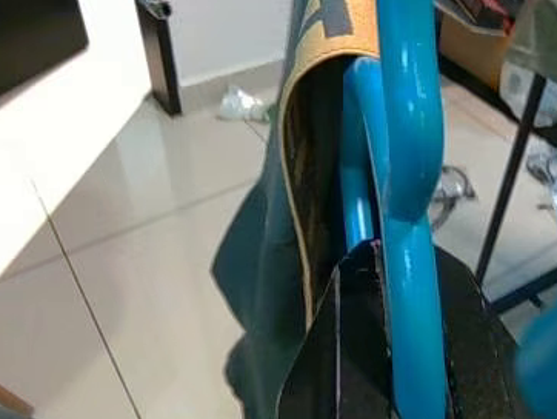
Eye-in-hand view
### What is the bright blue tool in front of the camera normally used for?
It is normally used for gripping and holding things.

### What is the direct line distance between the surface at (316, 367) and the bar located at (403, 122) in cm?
2.9cm.

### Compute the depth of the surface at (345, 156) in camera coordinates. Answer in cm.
11.7cm.

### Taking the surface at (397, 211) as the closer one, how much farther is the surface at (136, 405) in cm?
109.4cm.

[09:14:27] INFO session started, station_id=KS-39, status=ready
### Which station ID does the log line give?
Station KS-39

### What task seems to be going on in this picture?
A piece of dark fabric with a tan section seems to be being held or moved.

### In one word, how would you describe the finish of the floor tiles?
Glossy

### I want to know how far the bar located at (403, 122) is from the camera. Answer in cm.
6.3cm.

